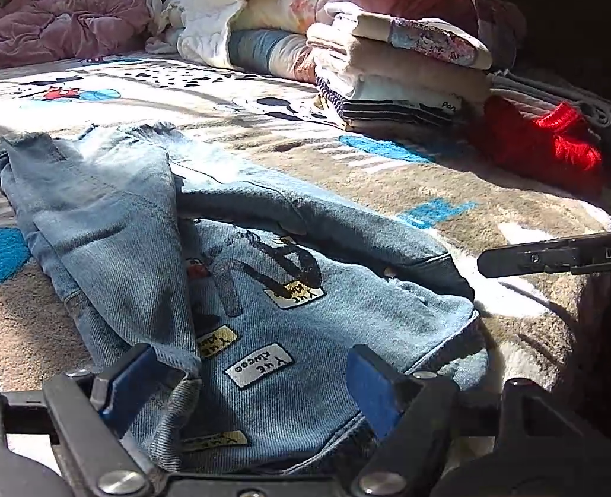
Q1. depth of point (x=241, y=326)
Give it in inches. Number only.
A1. 8.5

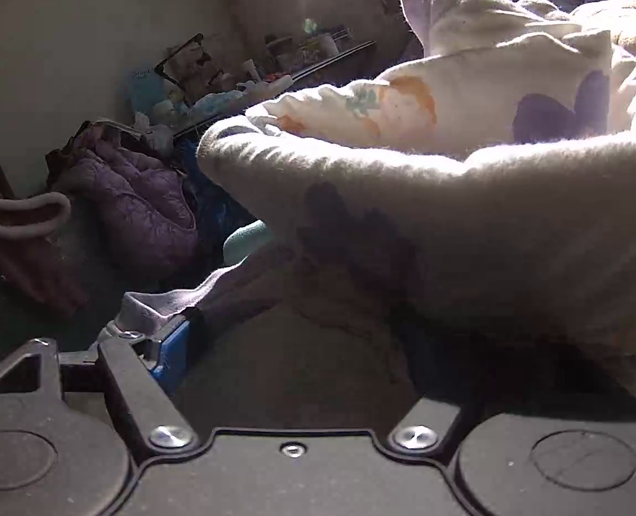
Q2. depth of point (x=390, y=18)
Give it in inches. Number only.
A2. 61.4

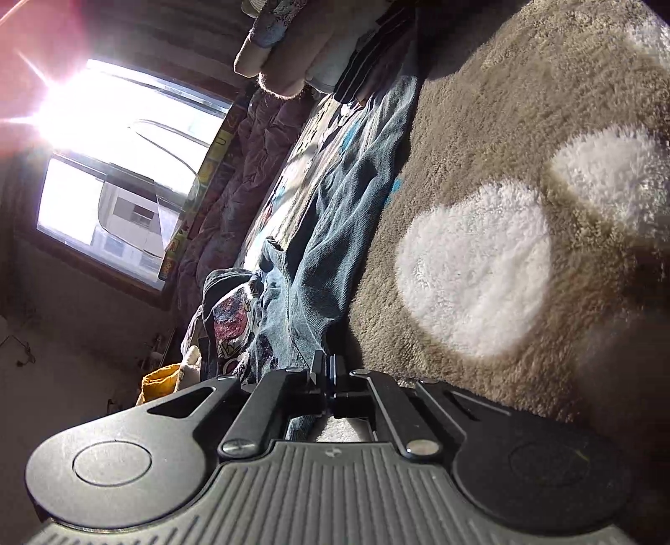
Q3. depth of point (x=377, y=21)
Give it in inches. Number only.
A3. 10.5

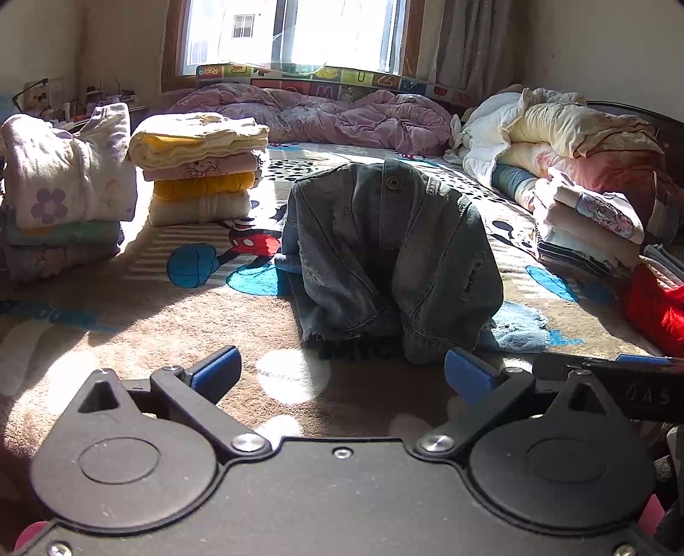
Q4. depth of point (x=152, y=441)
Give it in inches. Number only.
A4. 2.2

